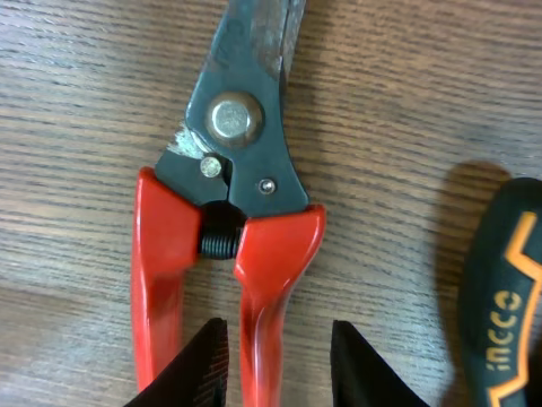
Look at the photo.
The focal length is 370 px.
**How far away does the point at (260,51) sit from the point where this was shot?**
~8.4 cm

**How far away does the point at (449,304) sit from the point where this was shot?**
~11.2 cm

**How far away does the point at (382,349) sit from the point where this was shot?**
~11.9 cm

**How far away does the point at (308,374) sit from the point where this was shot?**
~12.4 cm

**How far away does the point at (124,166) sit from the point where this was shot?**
~10.8 cm

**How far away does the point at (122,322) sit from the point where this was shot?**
~12.4 cm

